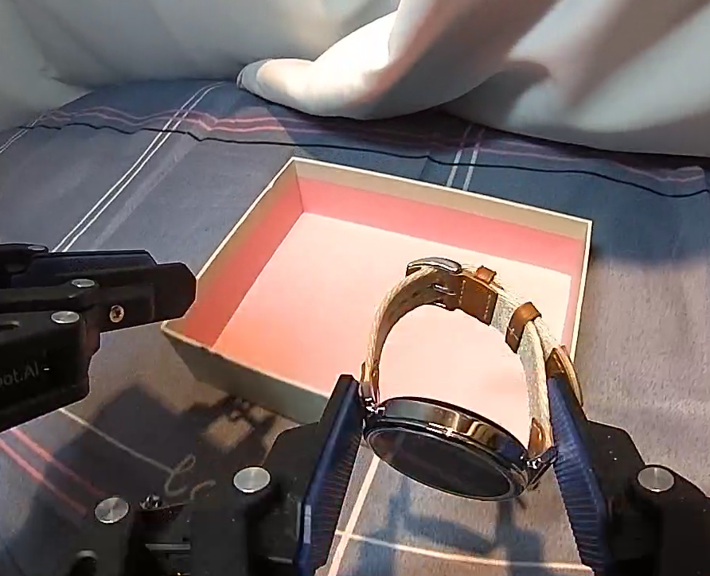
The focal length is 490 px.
> From where this photo was taken, how far away is the watch at pixel (450, 446) in m?
0.103 metres.
> Measure the watch at pixel (450, 446) to the surface at (558, 94), straight line. (Unit: m)
0.257 metres.
> What's the depth of the surface at (672, 45) in this frame in m?
0.226 metres.
> Given 0.1 metres, is the surface at (558, 94) nearer the camera than that? Reply YES or NO.
NO.
> Please tell me whether the surface at (72, 219) or the surface at (578, 197) is farther from the camera.
The surface at (72, 219).
